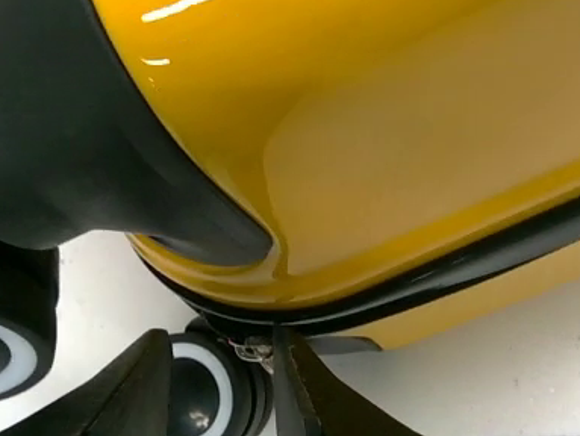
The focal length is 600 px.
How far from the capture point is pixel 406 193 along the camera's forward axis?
122mm

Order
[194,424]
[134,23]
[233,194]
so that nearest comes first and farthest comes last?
[134,23], [233,194], [194,424]

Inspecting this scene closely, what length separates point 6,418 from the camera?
1.038 feet

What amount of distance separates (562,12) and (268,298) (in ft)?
0.289

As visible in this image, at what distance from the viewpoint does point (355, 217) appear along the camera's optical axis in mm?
123

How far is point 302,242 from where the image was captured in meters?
0.126

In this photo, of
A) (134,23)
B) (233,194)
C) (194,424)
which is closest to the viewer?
(134,23)

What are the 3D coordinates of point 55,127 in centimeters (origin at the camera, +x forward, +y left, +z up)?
(9.2, 3.7, 1.4)

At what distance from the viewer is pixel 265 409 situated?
0.261 meters

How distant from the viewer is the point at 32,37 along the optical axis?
0.288ft

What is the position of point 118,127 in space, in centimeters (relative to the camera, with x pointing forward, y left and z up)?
(8.9, 2.6, 1.3)

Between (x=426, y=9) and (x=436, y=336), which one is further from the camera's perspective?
(x=436, y=336)

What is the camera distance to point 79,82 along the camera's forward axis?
3.42 inches

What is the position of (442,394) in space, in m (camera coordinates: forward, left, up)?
(0.255, -0.065, -0.075)

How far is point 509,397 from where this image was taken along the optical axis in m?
0.247

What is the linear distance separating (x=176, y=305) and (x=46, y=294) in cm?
16.7

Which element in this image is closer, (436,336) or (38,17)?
(38,17)

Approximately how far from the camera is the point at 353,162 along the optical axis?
0.107 m

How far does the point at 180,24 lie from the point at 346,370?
216 millimetres

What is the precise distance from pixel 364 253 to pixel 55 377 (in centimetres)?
24.3

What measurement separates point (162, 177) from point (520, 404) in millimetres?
204

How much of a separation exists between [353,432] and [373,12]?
0.057 m

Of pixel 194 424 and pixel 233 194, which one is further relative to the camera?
pixel 194 424
